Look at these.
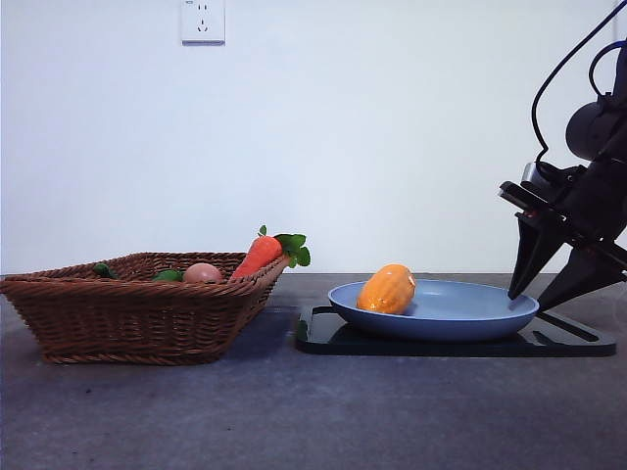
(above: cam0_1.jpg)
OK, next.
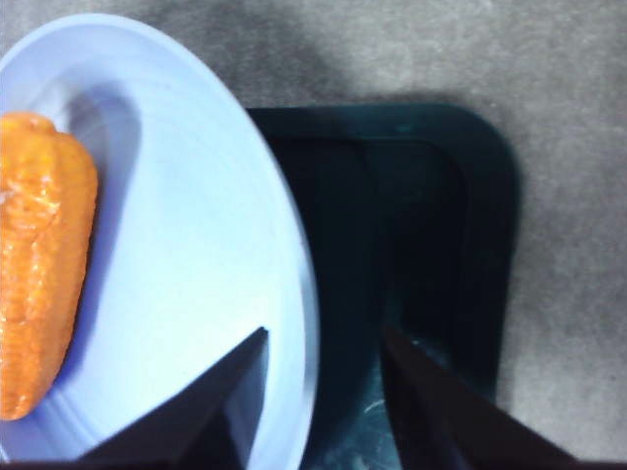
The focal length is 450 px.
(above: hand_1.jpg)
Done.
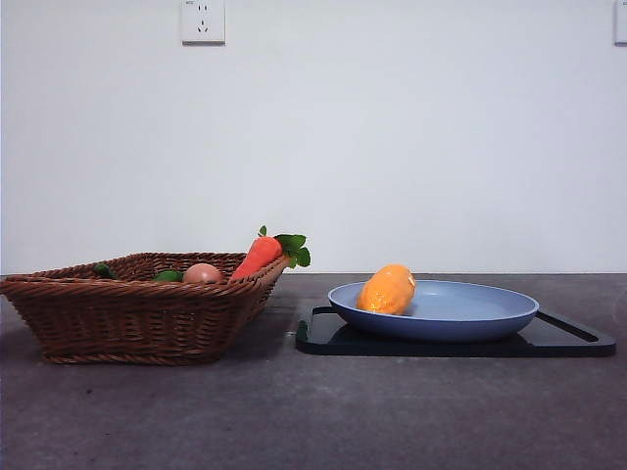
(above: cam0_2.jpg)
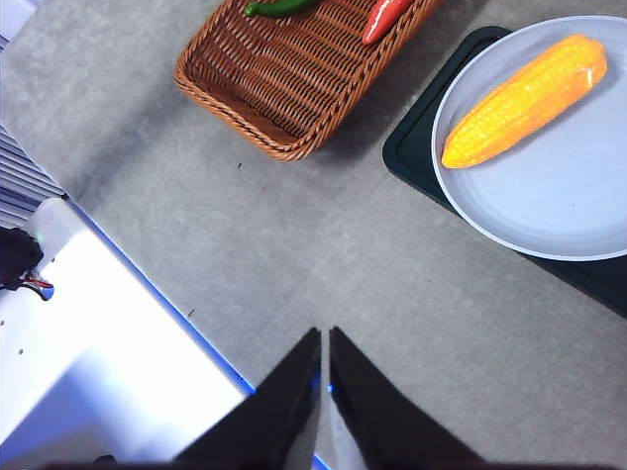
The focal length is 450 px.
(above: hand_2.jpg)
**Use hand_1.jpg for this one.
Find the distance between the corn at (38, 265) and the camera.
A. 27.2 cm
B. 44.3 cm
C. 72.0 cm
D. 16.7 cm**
D

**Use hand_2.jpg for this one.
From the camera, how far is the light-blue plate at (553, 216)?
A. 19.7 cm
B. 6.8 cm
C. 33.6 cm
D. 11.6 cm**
C

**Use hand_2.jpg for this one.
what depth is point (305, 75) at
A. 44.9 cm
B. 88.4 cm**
A

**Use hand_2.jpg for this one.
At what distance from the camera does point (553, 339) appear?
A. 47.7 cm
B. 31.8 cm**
B

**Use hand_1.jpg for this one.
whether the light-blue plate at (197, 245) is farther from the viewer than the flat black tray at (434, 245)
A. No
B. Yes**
B

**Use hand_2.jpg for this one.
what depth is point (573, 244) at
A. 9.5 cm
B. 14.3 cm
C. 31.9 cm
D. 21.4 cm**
C

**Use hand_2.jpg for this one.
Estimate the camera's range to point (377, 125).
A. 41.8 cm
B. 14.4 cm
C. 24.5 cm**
A

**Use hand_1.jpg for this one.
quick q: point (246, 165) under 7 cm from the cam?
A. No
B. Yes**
A

